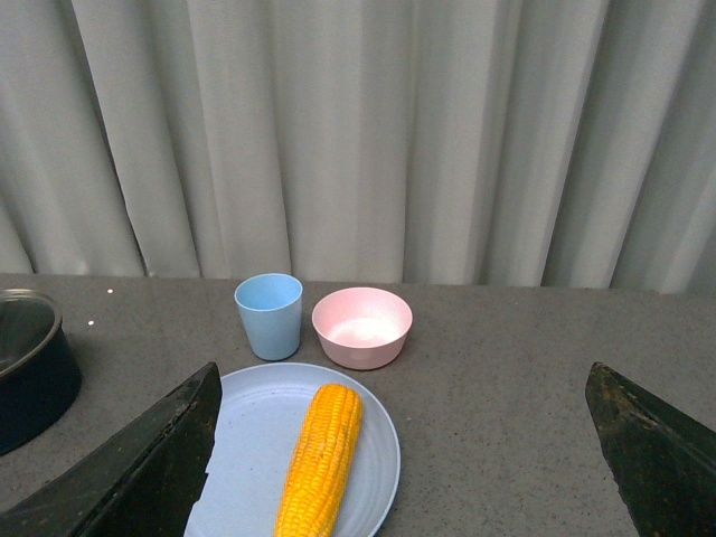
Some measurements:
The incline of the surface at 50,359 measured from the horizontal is 83 degrees.
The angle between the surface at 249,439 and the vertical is 89 degrees.
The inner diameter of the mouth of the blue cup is 7.0 cm.
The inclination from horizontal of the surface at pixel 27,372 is 83 degrees.
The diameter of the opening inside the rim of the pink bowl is 11.2 cm.
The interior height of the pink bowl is 4.2 cm.
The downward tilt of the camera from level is 30 degrees.
